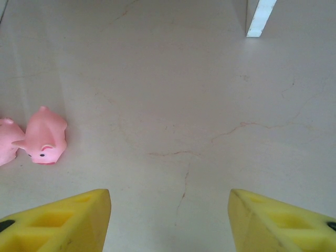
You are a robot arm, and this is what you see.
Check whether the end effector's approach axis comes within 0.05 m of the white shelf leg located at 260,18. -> no
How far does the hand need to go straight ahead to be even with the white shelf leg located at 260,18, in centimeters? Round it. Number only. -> 12
